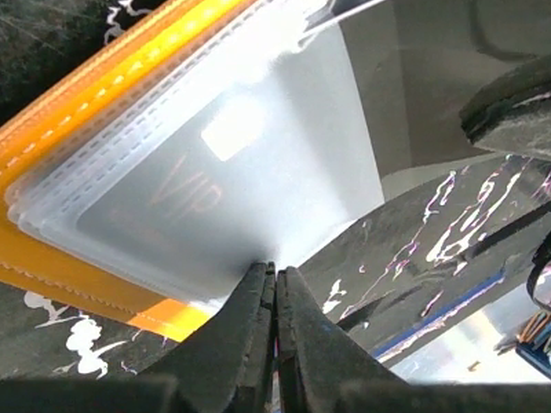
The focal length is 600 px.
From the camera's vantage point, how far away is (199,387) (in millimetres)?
74

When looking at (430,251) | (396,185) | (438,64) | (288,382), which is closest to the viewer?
(288,382)

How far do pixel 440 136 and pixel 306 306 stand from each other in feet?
0.181

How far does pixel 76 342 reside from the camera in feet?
0.464

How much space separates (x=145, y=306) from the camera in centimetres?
12.8

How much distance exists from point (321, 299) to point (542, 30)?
13.5cm

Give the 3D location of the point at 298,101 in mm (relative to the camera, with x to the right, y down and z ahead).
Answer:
(4, -17, 99)

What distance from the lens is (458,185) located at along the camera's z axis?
22.0cm

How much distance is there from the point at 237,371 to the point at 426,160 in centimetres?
8.7

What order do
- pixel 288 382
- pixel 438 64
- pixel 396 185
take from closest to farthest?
pixel 288 382, pixel 438 64, pixel 396 185

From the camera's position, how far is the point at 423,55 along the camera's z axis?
106mm

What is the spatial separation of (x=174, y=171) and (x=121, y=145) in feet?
0.040

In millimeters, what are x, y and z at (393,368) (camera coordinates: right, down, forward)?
(86, 118, 433)

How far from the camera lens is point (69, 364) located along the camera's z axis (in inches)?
5.80

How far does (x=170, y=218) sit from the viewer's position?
104mm

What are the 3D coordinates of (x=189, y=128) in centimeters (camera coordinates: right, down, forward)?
(-1.3, -1.2, 8.9)

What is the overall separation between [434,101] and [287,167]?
35mm

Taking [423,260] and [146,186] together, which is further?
[423,260]

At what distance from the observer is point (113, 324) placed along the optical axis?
0.145 meters

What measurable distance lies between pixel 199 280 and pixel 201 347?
0.040 metres

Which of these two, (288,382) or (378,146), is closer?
(288,382)

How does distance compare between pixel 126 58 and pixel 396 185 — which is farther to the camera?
pixel 396 185

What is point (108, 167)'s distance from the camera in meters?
0.085
